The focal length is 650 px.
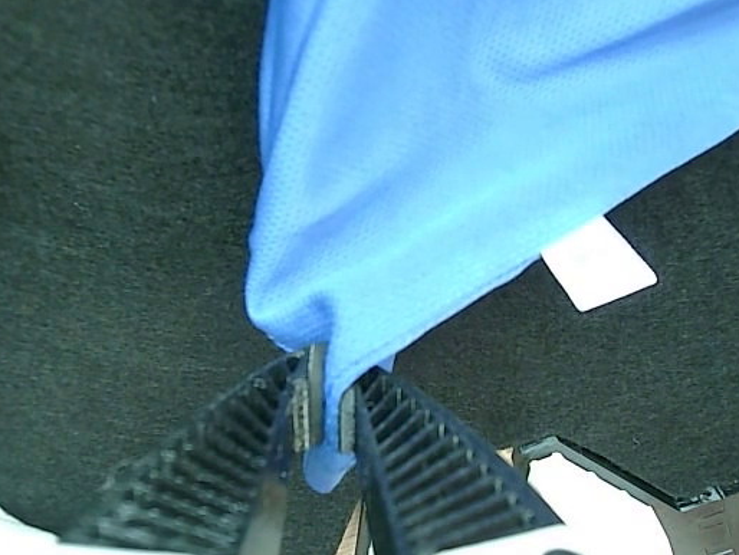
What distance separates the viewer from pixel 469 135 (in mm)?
144

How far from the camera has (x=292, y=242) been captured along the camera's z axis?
0.14 m

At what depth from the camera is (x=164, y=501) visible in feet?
0.29

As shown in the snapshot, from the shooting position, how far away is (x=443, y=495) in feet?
0.30

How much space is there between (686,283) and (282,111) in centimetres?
13.7

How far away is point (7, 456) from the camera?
8.53 inches

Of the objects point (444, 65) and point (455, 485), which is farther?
point (444, 65)

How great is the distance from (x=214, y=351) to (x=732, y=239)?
158 mm

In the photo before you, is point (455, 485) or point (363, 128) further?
point (363, 128)

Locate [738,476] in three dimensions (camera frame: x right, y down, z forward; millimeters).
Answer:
(144, 78, 250)

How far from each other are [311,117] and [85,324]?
10.1 cm

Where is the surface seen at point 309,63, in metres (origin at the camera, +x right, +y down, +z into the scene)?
(-0.012, -0.042, 0.128)

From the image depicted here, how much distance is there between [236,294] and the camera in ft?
0.61

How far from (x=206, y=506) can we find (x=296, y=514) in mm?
157

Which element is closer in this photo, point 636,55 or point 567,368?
point 636,55

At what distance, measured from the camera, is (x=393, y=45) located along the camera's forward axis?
0.431 feet

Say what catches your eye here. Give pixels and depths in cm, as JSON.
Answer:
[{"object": "white tag", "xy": [600, 263], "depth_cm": 18.9}]

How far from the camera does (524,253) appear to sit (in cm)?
14.8
